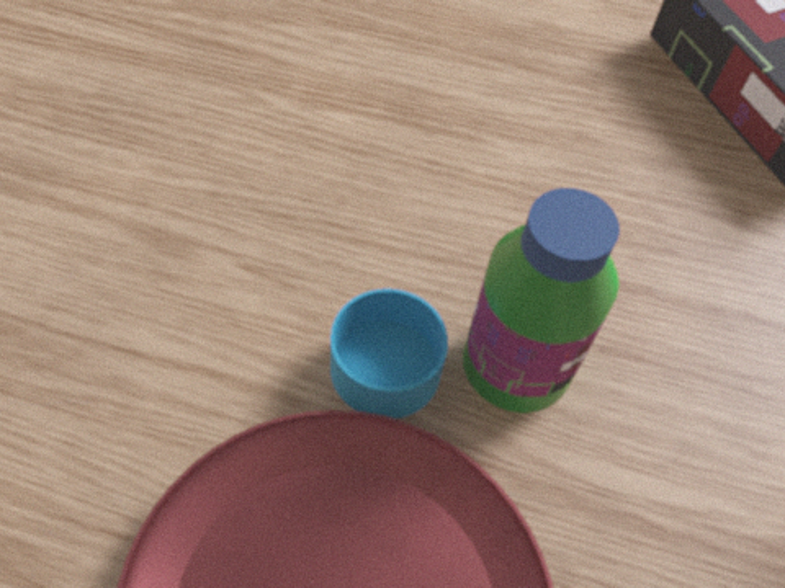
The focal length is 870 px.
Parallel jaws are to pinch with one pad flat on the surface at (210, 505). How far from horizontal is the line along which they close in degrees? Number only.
67
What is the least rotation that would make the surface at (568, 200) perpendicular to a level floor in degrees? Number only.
90
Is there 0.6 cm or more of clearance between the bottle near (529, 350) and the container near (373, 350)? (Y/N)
Y
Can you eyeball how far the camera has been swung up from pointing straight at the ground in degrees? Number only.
33
